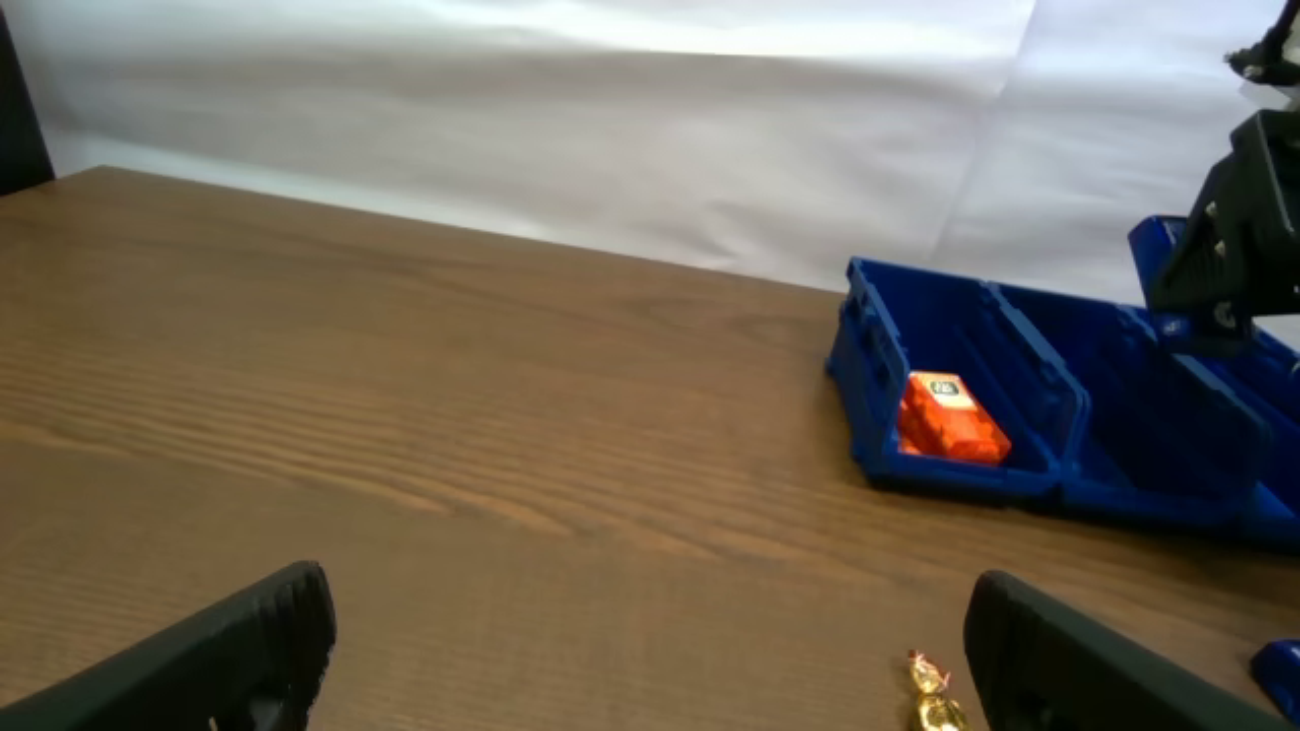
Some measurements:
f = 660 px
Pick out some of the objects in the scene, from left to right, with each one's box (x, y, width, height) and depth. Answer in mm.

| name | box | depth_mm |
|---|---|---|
| blue plastic bin | [827, 258, 260, 244] | 491 |
| dark blue object | [827, 258, 473, 290] | 455 |
| orange snack package | [898, 372, 114, 93] | 378 |
| blue plastic bin | [999, 284, 271, 246] | 399 |
| blue plastic bin | [1129, 217, 171, 333] | 441 |

